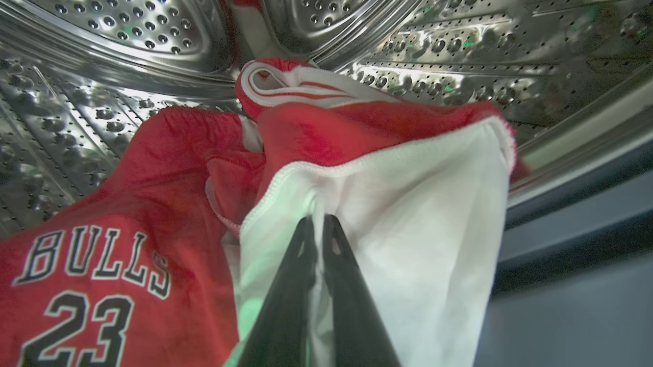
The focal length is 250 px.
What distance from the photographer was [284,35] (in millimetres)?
284

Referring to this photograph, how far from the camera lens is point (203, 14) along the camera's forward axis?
25.2cm

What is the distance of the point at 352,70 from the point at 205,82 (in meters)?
0.182

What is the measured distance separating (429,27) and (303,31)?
0.450 ft

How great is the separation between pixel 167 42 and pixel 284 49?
127 millimetres

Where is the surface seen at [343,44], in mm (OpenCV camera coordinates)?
(21, -162, 300)

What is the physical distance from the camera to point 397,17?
27.4 cm

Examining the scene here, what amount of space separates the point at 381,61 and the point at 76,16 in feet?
1.031

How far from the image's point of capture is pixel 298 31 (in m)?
0.285

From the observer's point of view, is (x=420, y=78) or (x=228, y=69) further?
(x=228, y=69)

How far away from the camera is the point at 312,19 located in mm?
281

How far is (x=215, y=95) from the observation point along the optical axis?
316 mm

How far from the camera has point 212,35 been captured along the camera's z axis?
27.3 cm

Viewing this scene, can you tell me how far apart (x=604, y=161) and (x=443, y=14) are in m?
0.226

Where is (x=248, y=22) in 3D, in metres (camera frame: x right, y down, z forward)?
(-0.083, -0.167, 0.264)

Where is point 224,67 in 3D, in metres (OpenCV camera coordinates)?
(-0.125, -0.136, 0.305)

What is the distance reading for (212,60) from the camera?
29.4cm

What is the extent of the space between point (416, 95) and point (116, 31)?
0.309 meters

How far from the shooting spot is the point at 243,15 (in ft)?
0.843
